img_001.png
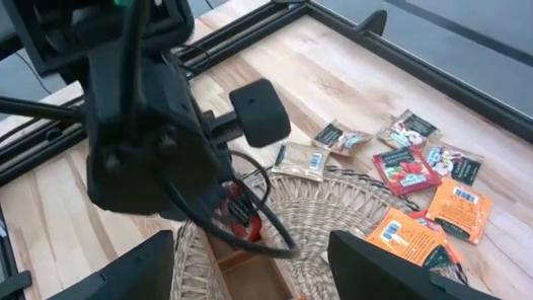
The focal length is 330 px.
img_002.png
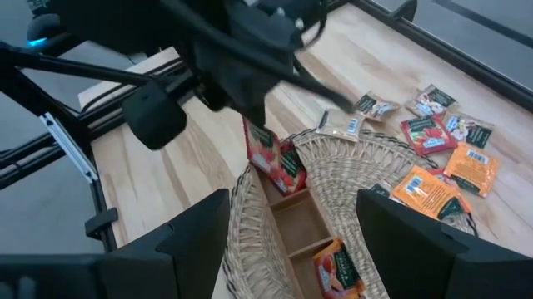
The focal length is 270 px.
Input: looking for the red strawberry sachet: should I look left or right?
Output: right
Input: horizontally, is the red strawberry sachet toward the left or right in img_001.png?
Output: right
